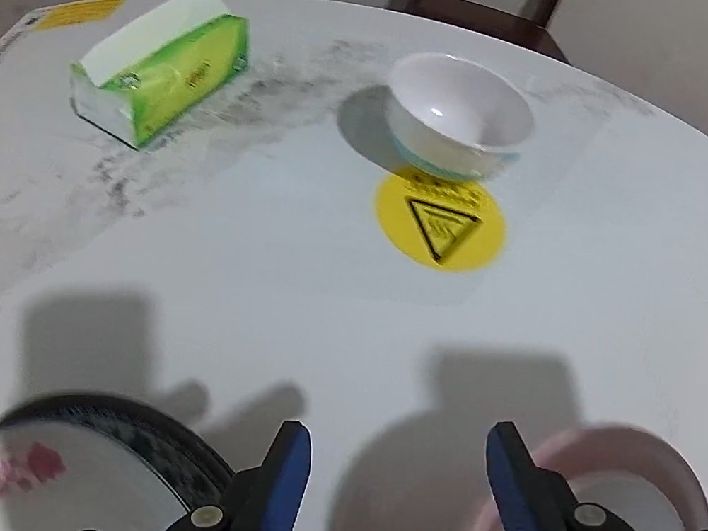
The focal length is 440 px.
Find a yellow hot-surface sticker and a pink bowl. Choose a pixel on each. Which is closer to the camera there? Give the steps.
Yellow hot-surface sticker: at (446, 224), depth ≈ 28.9 cm
Pink bowl: at (670, 503), depth ≈ 16.7 cm
Depths: 16.7 < 28.9
Closer: pink bowl
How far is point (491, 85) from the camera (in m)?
0.29
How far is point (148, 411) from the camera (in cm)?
18.0
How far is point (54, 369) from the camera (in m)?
0.18
